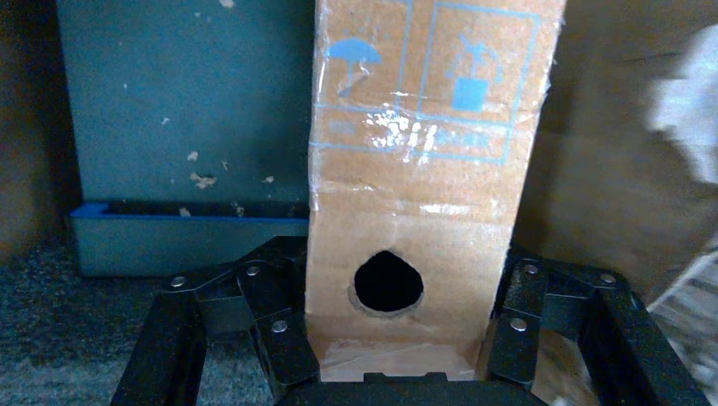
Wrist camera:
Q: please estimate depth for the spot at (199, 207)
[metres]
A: Estimated at 0.214 m.
